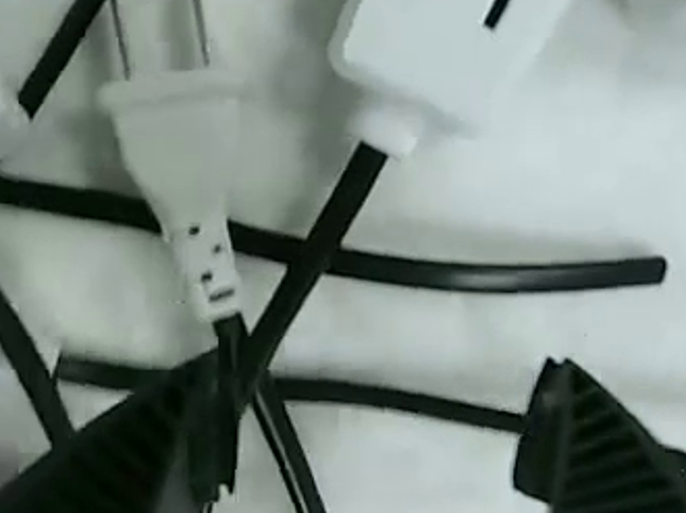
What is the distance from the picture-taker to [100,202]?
15.8 cm

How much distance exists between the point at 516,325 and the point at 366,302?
2.7 centimetres

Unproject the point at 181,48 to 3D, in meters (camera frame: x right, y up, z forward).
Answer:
(-0.027, 0.034, 0.154)

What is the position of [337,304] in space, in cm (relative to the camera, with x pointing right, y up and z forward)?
(-0.1, -0.8, 16.5)

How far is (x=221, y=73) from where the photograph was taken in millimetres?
151

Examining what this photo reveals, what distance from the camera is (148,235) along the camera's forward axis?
162mm

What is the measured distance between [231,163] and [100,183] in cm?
2.4

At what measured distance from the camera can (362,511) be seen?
172 mm

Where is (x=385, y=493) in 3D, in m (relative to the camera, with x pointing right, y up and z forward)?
(0.008, -0.043, 0.171)

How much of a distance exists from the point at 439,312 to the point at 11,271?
0.08 metres

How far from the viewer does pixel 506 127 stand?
16.0 cm

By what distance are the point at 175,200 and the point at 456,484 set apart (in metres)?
0.07

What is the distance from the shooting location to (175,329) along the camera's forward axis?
0.17m

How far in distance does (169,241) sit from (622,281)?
76 millimetres

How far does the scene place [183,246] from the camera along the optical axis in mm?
152

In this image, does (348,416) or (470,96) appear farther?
(348,416)

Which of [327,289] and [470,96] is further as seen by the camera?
[327,289]

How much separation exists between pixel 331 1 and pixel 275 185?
0.03 meters

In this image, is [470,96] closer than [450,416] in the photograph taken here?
Yes

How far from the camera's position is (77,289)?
6.46 inches

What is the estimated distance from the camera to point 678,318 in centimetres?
16.5
